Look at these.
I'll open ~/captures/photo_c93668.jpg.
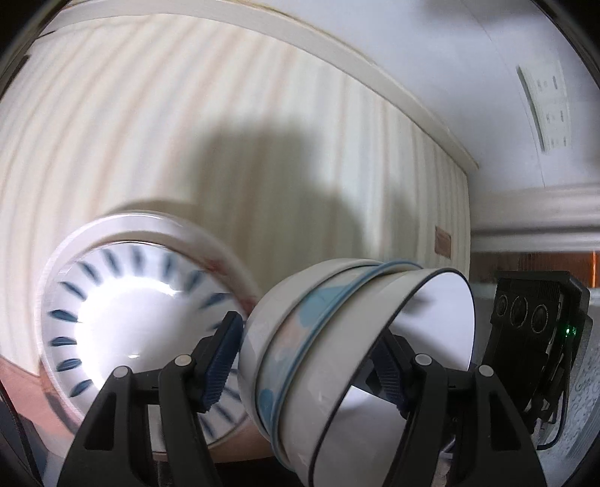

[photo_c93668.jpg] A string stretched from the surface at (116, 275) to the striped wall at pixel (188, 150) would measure 132 mm.
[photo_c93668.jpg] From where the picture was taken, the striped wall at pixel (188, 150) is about 184 mm away.
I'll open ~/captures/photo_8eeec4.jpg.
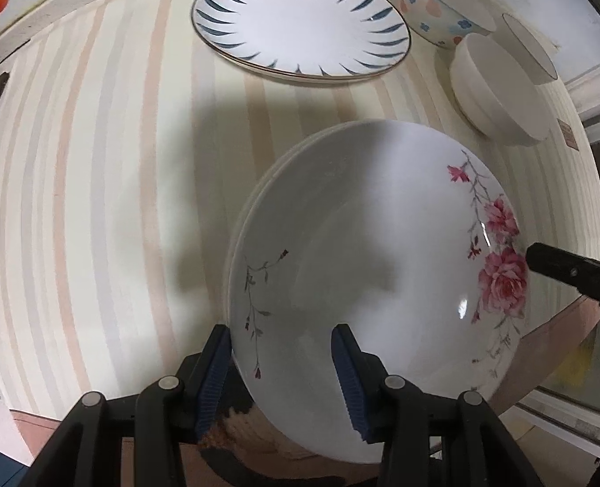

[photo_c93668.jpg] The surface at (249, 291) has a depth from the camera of 196 mm.
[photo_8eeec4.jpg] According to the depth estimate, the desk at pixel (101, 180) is 150 mm from the camera.
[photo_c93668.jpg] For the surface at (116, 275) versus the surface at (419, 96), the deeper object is the surface at (419, 96).
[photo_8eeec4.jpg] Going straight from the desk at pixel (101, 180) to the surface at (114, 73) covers 104 mm.
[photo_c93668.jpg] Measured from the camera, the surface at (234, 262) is 193 mm away.
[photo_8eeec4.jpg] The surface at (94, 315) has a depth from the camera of 142 mm.
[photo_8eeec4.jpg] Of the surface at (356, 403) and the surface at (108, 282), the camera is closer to the surface at (356, 403).
